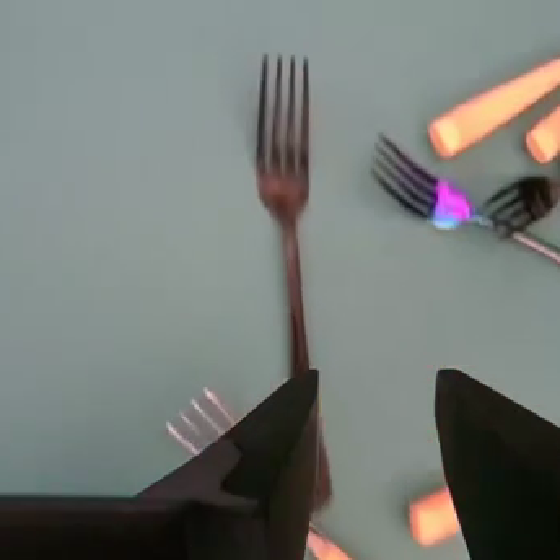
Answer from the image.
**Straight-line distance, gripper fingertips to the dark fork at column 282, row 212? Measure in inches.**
about 6.1 inches

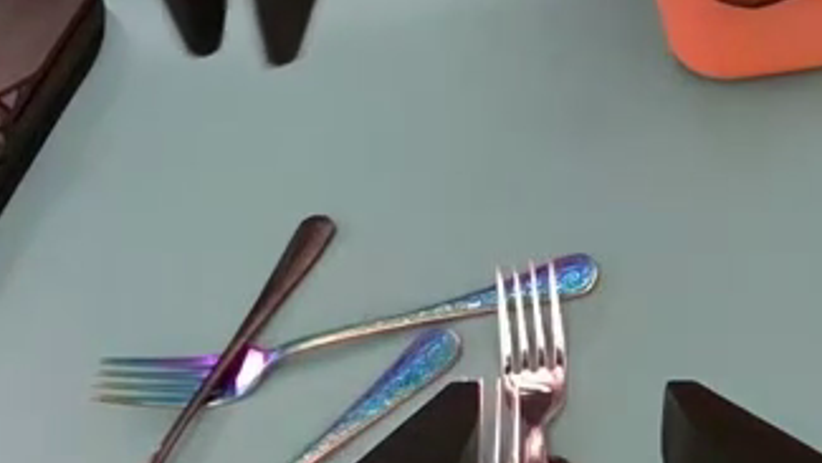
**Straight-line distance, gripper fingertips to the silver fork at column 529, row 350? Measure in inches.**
about 8.0 inches

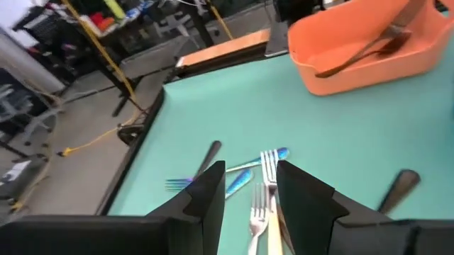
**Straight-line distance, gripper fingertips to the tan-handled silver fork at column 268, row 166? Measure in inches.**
about 9.2 inches

